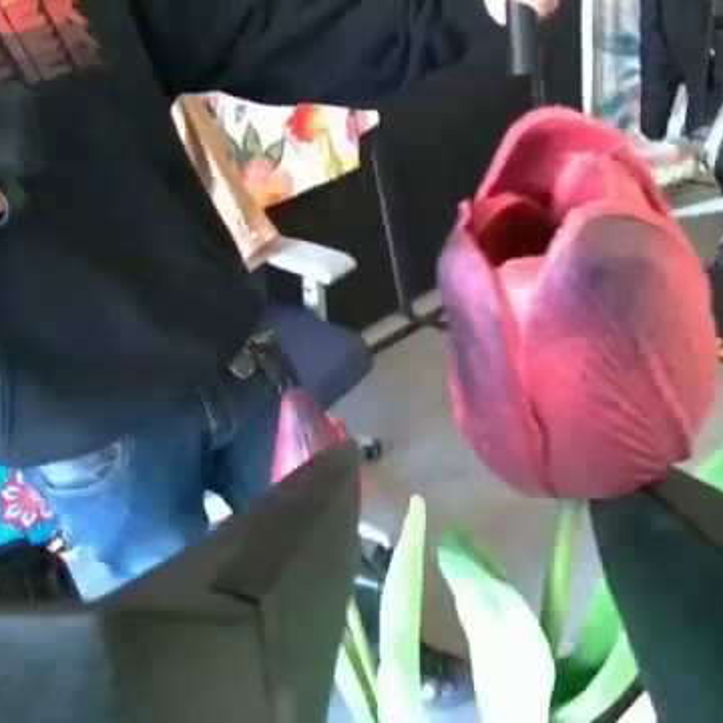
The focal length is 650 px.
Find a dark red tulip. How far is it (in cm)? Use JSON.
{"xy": [583, 320], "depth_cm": 7.2}
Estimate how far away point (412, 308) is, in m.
2.642
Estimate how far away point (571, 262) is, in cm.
7.0
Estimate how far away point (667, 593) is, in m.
0.078
